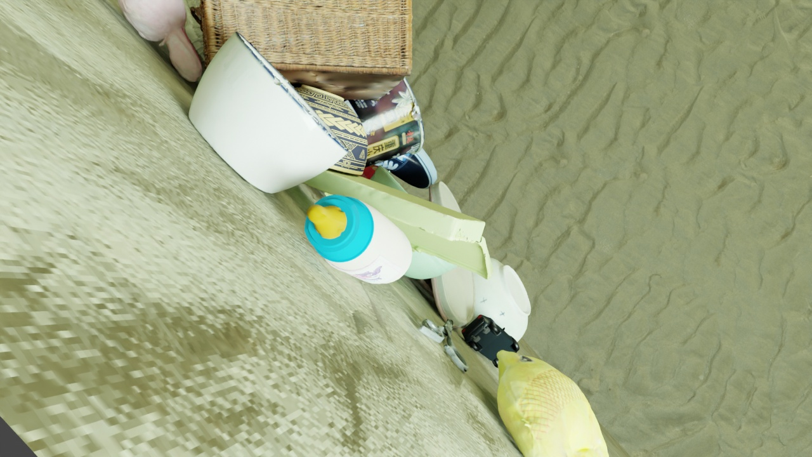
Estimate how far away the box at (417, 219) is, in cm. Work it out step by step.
Edges: (305, 183), (489, 275)
Physical size across the line of sight ≈ 18.8 cm
Apparent size = √((489 − 305)² + (275 − 183)²) = 206 px
Focal length ≈ 580 px
Depth = focal length × physical size / apparent size = 580 × 18.8 / 206 = 52.9 cm
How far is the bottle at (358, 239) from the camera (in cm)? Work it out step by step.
Edges: (307, 210), (408, 268)
Physical size across the line of sight ≈ 8.3 cm
Apparent size = √((408 − 307)² + (268 − 210)²) = 116 px
Depth = focal length × physical size / apparent size = 580 × 8.3 / 116 = 41.5 cm
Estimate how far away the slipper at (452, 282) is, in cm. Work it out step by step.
Edges: (433, 185), (459, 327)
Physical size across the line of sight ≈ 20.3 cm
Apparent size = √((459 − 433)² + (327 − 185)²) = 144 px
Depth = focal length × physical size / apparent size = 580 × 20.3 / 144 = 81.8 cm
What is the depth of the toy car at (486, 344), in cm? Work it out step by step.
Edges: (475, 317), (515, 352)
Physical size across the line of sight ≈ 7.0 cm
Apparent size = √((515 − 475)² + (352 − 317)²) = 53 px
Depth = focal length × physical size / apparent size = 580 × 7.0 / 53 = 76.6 cm
